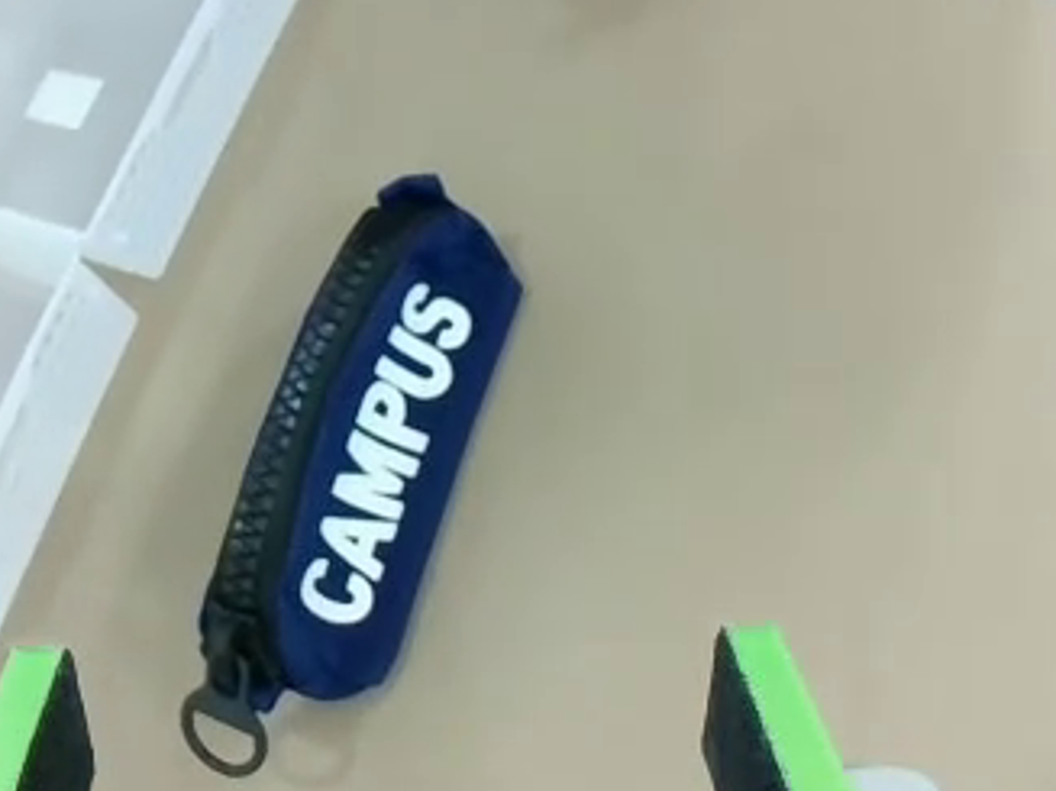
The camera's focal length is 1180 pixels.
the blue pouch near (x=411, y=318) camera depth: 51 cm.
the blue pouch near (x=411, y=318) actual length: 25 cm.
